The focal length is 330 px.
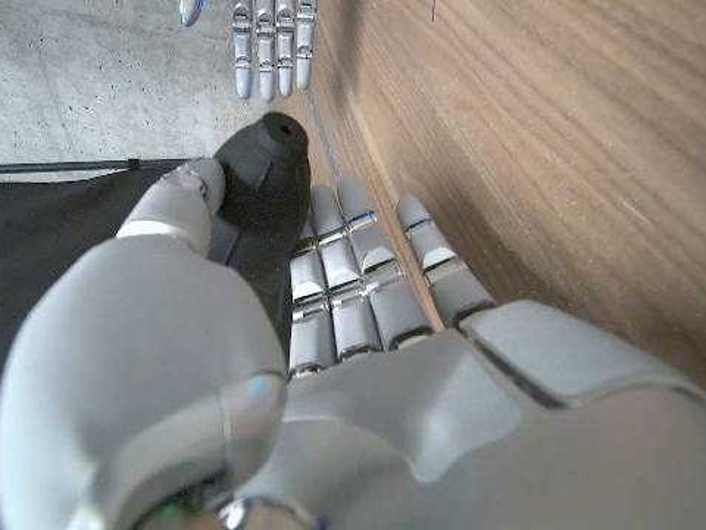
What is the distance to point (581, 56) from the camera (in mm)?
163

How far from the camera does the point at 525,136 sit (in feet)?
0.617

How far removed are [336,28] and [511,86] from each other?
1.028 ft

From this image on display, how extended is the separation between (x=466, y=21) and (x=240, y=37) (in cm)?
20.1

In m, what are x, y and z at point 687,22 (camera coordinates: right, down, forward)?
(0.115, -0.077, 0.132)

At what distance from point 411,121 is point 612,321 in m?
0.192

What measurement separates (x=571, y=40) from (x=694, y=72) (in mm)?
53

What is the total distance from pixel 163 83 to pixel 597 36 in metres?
0.845

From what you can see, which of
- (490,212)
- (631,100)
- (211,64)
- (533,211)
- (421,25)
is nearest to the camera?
(631,100)

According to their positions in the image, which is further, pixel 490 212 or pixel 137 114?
pixel 137 114

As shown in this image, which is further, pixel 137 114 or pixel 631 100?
pixel 137 114

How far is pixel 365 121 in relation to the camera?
354mm

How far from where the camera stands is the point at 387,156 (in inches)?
12.36

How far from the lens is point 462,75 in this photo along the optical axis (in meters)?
0.229

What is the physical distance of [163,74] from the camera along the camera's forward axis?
2.339 feet

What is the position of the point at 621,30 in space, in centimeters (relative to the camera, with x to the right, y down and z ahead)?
(10.7, -8.7, 15.0)

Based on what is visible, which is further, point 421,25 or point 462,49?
point 421,25

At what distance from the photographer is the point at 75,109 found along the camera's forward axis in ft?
2.302

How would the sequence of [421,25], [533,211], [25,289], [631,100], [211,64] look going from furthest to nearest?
[211,64] → [25,289] → [421,25] → [533,211] → [631,100]

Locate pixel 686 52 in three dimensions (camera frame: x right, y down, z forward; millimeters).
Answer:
(115, -68, 133)

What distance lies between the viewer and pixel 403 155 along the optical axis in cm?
29.2

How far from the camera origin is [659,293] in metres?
0.139

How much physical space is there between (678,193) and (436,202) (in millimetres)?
133
